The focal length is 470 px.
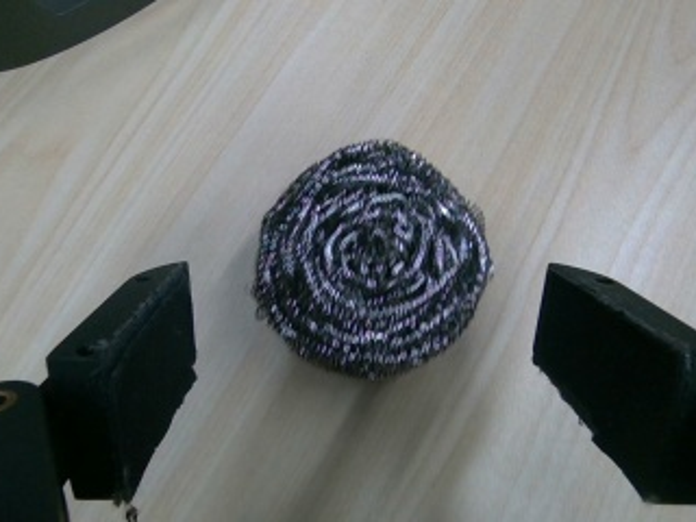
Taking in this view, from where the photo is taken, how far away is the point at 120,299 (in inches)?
3.18

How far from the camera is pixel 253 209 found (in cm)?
15.5

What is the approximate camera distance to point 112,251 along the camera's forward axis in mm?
150

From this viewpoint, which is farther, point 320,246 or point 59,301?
point 59,301

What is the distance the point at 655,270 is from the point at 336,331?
0.353 ft

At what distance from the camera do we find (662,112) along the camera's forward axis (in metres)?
0.165

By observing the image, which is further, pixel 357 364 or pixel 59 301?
pixel 59 301

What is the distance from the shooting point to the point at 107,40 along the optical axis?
0.172m

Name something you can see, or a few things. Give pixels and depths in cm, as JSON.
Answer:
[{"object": "steel-wool scourer", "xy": [375, 259], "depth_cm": 10.9}]

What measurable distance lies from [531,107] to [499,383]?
0.094 m

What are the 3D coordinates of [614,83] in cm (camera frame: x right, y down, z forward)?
(9.2, -6.2, 16.8)

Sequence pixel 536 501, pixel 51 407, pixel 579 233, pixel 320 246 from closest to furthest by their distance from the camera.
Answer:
pixel 51 407
pixel 320 246
pixel 536 501
pixel 579 233

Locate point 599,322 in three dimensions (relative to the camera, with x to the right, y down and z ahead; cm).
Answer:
(4.3, 1.1, 8.3)

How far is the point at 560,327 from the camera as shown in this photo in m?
0.094

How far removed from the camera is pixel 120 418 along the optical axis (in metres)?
0.067

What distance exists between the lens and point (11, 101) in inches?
6.48

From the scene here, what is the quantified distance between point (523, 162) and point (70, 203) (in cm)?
15.3

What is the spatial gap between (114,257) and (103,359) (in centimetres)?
9.7
